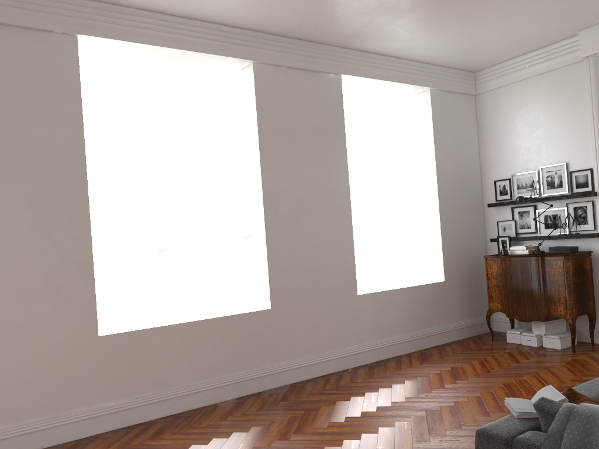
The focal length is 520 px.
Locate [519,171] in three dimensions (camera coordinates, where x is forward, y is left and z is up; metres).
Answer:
(7.48, -3.17, 0.93)

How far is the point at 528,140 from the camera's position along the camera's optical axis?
7.34 metres

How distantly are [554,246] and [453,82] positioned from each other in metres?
2.76

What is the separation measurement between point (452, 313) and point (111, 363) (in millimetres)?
4784

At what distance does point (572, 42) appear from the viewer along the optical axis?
6.71 metres

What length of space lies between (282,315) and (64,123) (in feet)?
9.79

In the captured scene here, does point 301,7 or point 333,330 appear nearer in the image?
point 301,7

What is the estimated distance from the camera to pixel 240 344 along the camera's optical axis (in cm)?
557

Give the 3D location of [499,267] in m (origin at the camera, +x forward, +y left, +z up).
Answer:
(7.11, -2.75, -0.43)

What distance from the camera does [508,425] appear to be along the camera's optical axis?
2.52 m

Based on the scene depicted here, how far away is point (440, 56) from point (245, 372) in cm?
492

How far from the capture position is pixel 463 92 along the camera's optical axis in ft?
25.7

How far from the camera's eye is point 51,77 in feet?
15.2

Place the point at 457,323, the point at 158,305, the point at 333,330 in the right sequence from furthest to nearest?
the point at 158,305
the point at 457,323
the point at 333,330

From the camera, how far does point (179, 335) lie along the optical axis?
5.20 meters

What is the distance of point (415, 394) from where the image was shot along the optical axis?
518 cm

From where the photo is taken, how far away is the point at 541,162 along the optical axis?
7196mm

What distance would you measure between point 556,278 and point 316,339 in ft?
10.2

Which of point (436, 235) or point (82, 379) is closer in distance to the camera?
point (82, 379)

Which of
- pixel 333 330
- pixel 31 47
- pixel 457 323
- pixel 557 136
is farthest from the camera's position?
pixel 457 323

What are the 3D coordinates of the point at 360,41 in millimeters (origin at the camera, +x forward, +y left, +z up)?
(6350, -748, 2384)

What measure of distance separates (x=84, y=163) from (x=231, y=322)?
2.16 m

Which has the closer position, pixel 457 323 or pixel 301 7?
pixel 301 7
